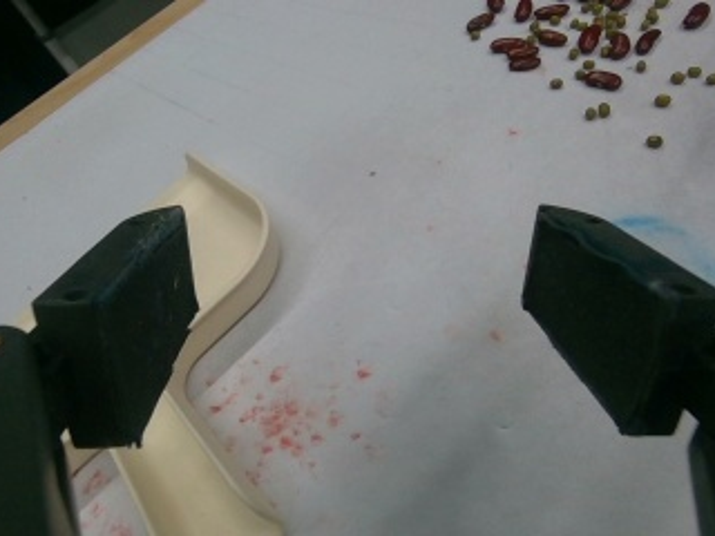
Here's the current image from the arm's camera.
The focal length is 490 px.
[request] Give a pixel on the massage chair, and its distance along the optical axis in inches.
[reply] I don't see a massage chair.
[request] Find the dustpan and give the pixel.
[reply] column 231, row 244
